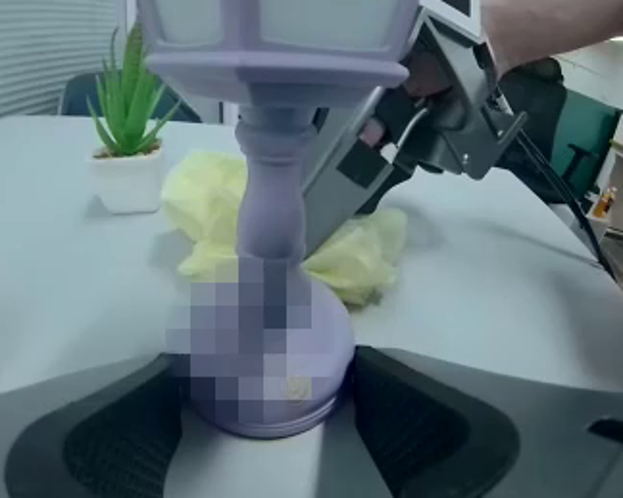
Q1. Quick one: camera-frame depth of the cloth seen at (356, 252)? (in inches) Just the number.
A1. 5.6

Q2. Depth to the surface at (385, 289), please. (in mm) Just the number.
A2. 165

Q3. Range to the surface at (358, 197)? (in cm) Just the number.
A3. 12.7

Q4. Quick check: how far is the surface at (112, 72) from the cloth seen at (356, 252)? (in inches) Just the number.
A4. 7.4

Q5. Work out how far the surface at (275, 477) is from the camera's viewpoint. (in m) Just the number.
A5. 0.087

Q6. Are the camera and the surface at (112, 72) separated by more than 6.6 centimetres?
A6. yes

